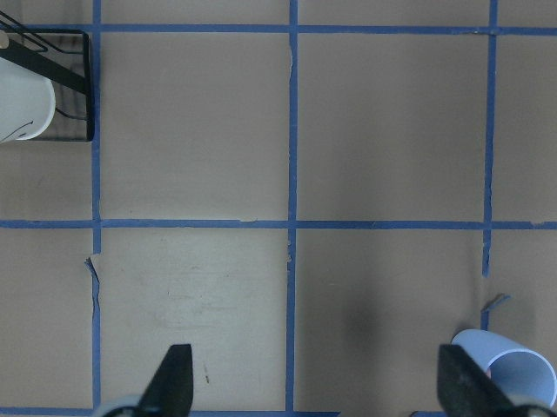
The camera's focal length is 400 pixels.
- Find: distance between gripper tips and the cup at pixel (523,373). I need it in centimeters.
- 39.6 cm.
